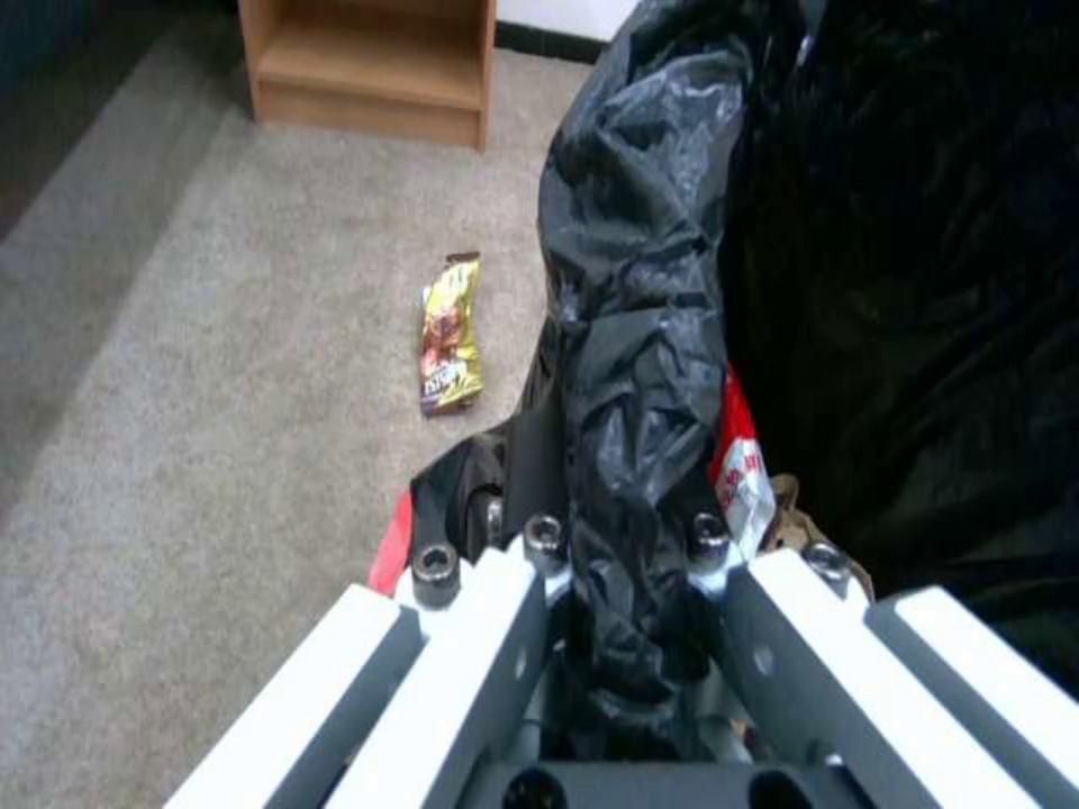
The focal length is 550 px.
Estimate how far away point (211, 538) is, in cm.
50.3
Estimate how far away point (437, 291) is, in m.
0.72
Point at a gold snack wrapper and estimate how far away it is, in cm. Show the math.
Pixel: (451, 380)
Edges: (448, 255), (451, 409)
Size in pixels = √((451 − 448)² + (409 − 255)²) = 154 px
Actual size ≈ 18.9 cm
Distance from the camera = focal length × actual size / size in pixels = 550 × 18.9 / 154 = 67.5 cm
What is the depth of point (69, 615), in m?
0.45
